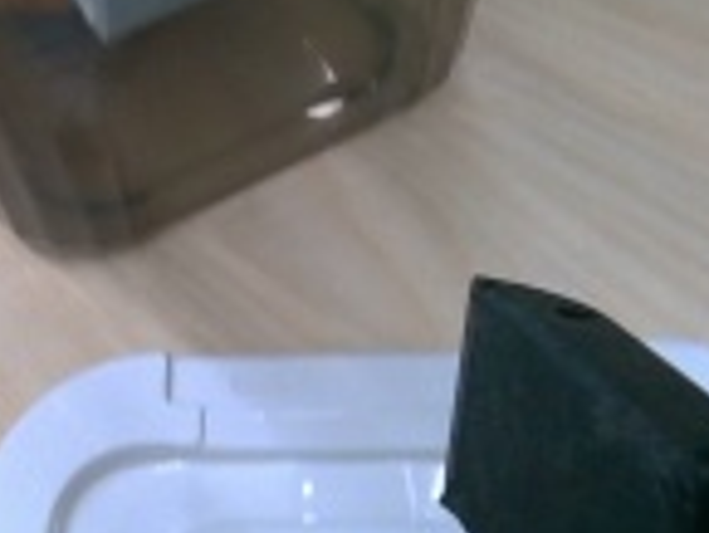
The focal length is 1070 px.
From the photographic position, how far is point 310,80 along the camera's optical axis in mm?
240

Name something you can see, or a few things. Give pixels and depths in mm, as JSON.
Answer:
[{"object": "lid", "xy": [129, 496], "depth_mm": 211}]

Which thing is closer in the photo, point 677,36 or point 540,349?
point 540,349

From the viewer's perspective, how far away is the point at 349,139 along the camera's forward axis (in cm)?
27.0

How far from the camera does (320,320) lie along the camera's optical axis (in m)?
0.24

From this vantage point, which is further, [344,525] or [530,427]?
[344,525]

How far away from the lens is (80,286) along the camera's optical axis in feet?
0.80

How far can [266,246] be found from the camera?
25.1 centimetres

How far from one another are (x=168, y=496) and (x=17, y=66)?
0.297ft

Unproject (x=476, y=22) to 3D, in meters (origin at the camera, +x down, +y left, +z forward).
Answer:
(-0.064, -0.030, 0.295)

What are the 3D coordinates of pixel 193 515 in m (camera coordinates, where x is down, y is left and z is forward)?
(0.050, 0.032, 0.211)

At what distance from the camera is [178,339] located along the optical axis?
0.23 m

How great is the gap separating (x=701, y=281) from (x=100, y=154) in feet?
0.43

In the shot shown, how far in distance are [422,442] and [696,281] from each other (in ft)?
0.23

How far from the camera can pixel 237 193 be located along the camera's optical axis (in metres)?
0.26

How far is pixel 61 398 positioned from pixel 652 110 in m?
0.16

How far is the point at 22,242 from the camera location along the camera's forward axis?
0.805 ft
